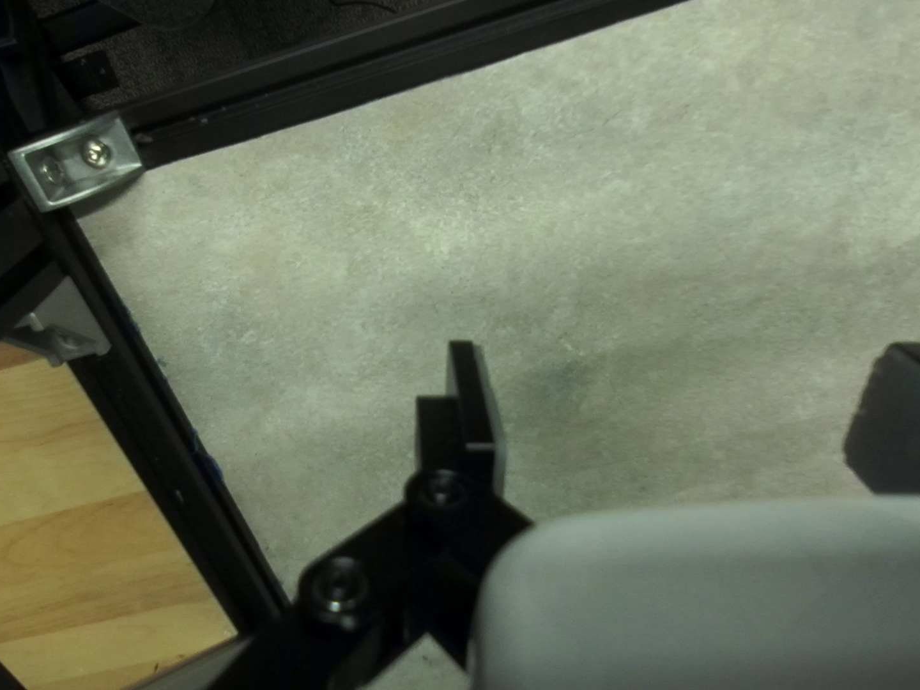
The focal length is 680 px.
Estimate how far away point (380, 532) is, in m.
0.106
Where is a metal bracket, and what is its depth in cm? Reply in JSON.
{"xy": [80, 163], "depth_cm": 21.4}
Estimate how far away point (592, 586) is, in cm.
7.3
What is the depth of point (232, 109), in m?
0.216
